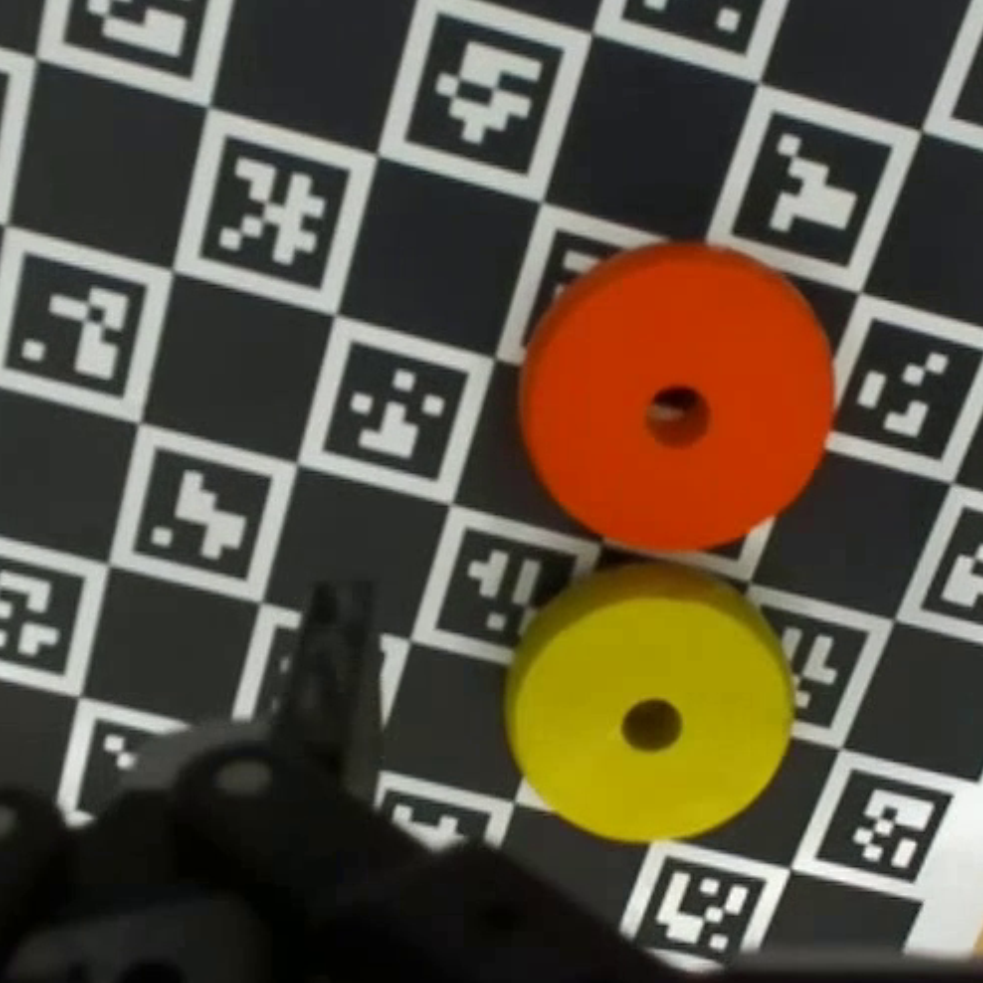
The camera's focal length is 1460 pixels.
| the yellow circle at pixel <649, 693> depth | 7 inches |
